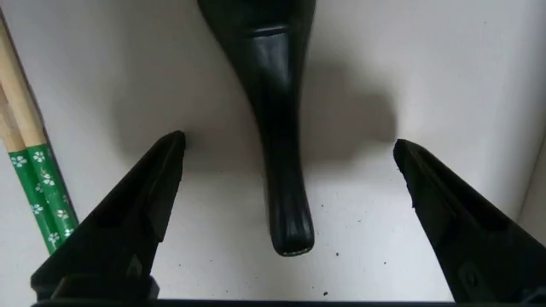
1. quick q: the spot at pixel <205, 26> farther from cam than the spot at pixel <338, 230>?
A: Yes B: No
B: No
2. quick q: the spot at pixel <387, 78> farther from cam than the spot at pixel <243, 276>?
A: No B: Yes
A: No
3. distance camera the black utensil @ <281, 170>
A: 22 centimetres B: 7 centimetres C: 12 centimetres D: 4 centimetres
C: 12 centimetres
4. Say the depth of the spot at pixel <101, 116>.
A: 20 centimetres B: 12 centimetres
B: 12 centimetres
5. Under 30 centimetres from the camera, the spot at pixel <134, 121>?
A: Yes B: No
A: Yes
6. how about the spot at pixel <354, 171>, is it farther than 6.9 centimetres from the camera
A: No B: Yes
B: Yes
